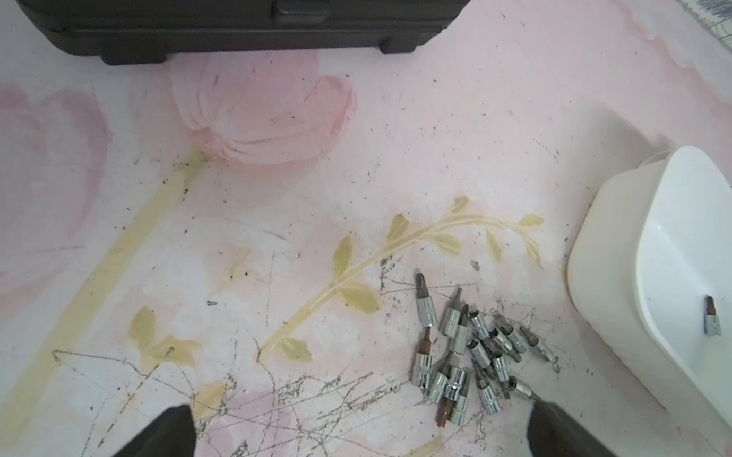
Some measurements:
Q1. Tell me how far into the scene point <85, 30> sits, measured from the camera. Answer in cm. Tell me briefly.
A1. The depth of point <85, 30> is 15.3 cm.

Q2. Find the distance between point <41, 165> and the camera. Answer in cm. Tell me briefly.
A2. From where the picture was taken, point <41, 165> is about 17.0 cm away.

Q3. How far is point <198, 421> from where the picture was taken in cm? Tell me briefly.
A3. The distance from the camera to point <198, 421> is 18.7 cm.

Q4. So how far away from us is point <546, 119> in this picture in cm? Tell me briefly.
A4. The z-distance from the camera to point <546, 119> is 32.1 cm.

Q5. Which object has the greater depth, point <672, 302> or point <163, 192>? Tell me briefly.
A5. For point <672, 302> versus point <163, 192>, the deeper object is point <672, 302>.

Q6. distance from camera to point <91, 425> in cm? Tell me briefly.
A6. From where the picture was taken, point <91, 425> is about 16.8 cm away.

